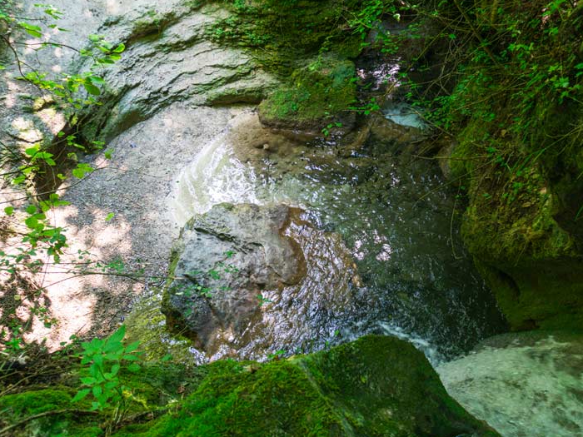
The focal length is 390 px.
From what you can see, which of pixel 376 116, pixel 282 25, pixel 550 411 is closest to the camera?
pixel 550 411

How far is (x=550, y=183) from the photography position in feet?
9.10

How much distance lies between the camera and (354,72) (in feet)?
22.7

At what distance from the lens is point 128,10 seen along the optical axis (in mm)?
7945

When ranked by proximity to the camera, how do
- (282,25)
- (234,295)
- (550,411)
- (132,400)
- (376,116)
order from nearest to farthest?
(132,400) → (550,411) → (234,295) → (376,116) → (282,25)

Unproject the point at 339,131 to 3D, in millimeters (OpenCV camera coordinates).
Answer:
(834, -1471, 6531)

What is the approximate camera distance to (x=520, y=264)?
365 centimetres

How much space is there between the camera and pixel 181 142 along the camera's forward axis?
24.1 feet

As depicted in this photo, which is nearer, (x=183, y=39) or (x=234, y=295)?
(x=234, y=295)

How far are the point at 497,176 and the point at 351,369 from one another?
124 inches

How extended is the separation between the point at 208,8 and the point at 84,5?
222 centimetres

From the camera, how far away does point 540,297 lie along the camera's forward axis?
372 centimetres

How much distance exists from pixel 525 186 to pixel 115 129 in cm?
678

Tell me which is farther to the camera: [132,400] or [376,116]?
[376,116]

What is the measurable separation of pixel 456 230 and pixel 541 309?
4.95 ft

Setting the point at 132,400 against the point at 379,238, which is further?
the point at 379,238

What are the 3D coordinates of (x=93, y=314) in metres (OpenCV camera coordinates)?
(-2.52, 1.25, 5.28)

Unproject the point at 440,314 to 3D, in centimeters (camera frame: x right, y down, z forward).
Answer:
(171, 110, 423)

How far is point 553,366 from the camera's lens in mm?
2885

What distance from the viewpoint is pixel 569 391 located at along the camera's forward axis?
2511 millimetres

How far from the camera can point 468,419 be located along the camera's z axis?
5.79ft

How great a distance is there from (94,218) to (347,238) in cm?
401

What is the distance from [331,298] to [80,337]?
10.1 ft
